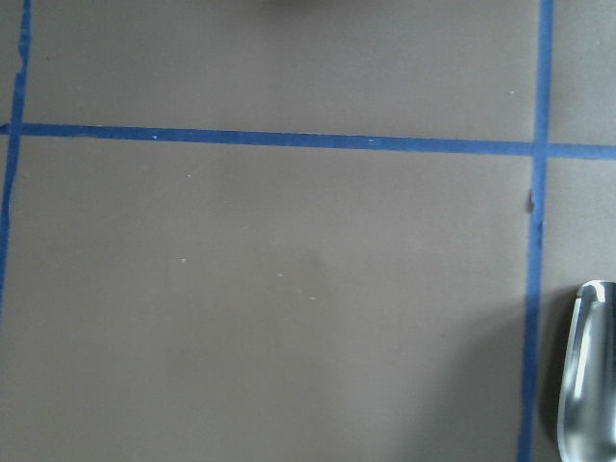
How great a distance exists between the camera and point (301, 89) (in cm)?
34.0

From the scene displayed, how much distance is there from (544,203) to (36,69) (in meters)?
0.41

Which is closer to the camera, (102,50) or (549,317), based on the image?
(549,317)

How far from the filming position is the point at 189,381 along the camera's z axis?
0.33 meters

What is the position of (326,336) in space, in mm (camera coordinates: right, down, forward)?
(13, 79, 330)

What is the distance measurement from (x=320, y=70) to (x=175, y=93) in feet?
0.37

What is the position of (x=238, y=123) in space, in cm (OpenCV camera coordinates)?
(-5.4, -8.1, 34.2)

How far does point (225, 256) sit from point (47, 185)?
15.2 centimetres

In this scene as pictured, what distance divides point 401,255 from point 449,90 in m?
0.13

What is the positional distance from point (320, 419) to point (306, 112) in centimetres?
23.0

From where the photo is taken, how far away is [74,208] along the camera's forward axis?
1.131ft

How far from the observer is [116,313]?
0.34 meters

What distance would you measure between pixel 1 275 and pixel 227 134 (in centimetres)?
20.8

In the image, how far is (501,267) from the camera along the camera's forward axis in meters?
0.33

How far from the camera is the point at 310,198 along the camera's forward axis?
336mm

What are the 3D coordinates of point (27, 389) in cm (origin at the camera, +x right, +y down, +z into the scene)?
(-21.6, 12.3, 34.0)

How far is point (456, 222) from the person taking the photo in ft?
1.08

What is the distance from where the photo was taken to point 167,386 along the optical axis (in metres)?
0.34

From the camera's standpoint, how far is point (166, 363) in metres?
0.34
